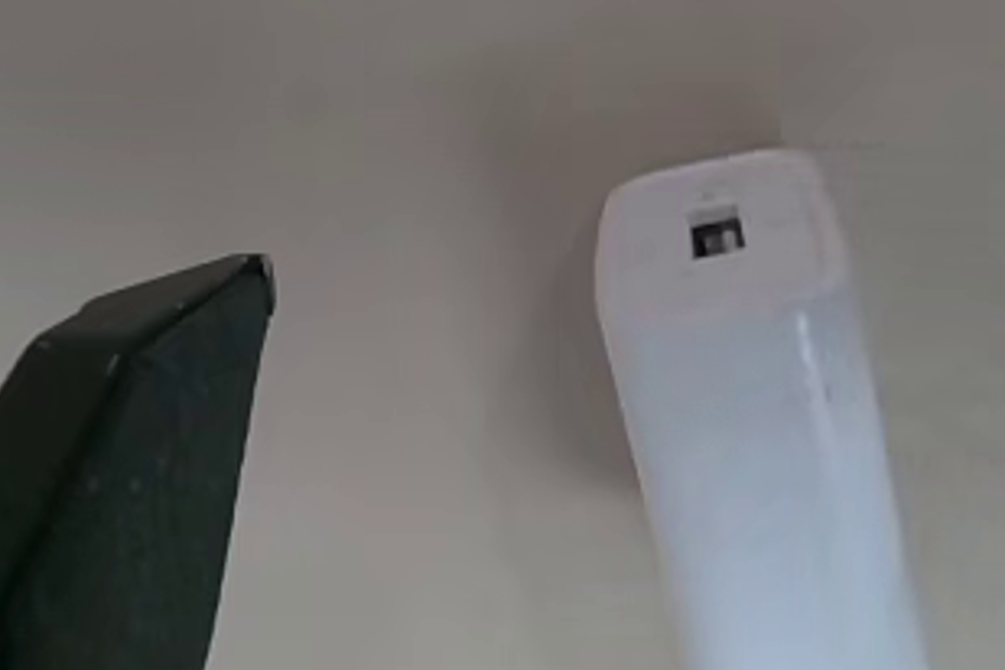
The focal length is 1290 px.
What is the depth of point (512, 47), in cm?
13.7
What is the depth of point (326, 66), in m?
0.139
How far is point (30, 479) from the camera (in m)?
0.066
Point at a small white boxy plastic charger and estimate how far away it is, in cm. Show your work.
Position in the image: (720, 265)
Edge pixels: (641, 484), (883, 433)
Apparent size = sqrt((883 - 641)**2 + (484 - 433)**2) = 247 px
Physical size ~ 2.3 cm
Distance from the camera = focal length * physical size / apparent size = 1290 * 2.3 / 247 = 12.0 cm
